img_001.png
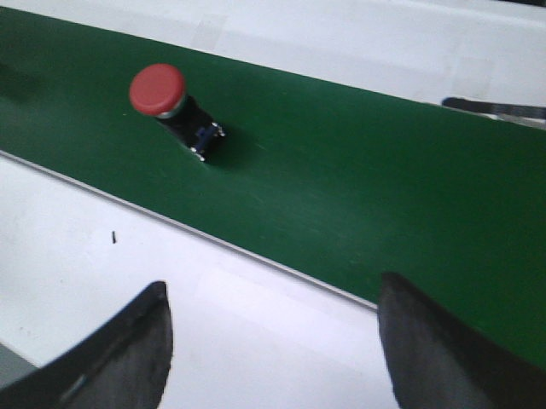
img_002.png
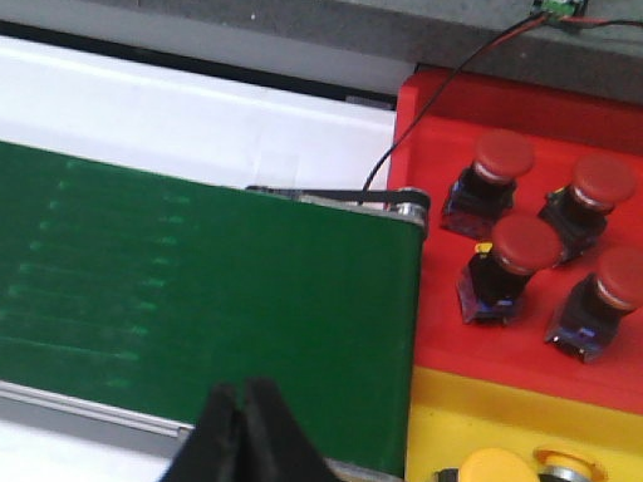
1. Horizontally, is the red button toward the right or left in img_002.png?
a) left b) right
b
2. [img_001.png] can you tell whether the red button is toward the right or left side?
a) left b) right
a
